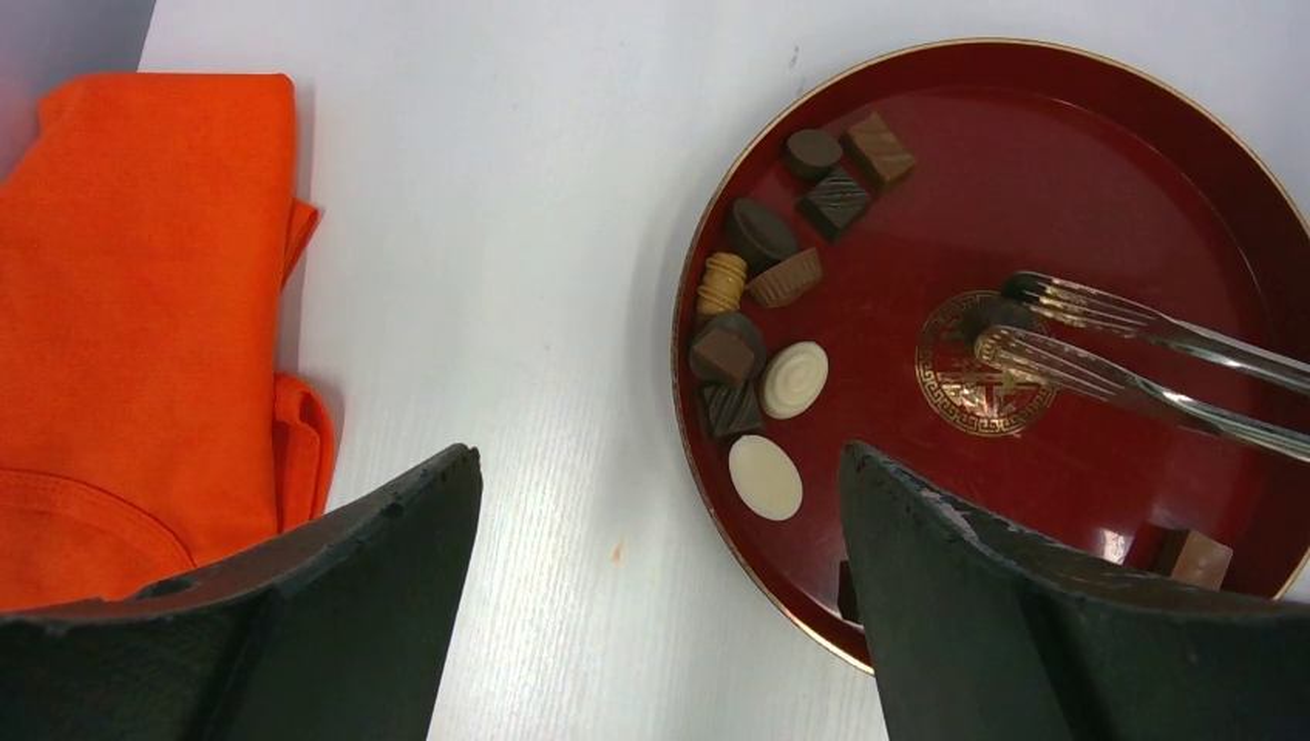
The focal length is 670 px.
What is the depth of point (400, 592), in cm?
10.2
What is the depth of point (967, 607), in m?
0.085
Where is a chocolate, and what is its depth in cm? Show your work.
Pixel: (794, 378)
Opposite edges: (767, 415), (819, 345)
Size in the image = √((819 − 767)² + (415 − 345)²) = 87 px
True size ≈ 4.0 cm
Depth = focal length × true size / size in the image = 670 × 4.0 / 87 = 30.8 cm
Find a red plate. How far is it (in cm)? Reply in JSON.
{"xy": [1082, 139], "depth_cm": 33.0}
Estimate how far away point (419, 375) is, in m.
0.318
